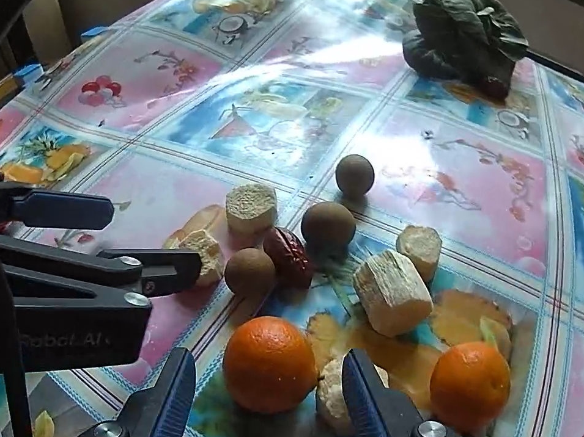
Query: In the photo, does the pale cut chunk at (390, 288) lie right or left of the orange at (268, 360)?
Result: right
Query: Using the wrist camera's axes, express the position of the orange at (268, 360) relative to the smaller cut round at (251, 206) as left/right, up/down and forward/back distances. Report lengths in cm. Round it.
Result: right by 1, then down by 6, then back by 7
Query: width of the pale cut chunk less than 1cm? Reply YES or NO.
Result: NO.
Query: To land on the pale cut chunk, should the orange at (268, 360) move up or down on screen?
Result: up
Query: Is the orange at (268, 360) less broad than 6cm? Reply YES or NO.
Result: YES.
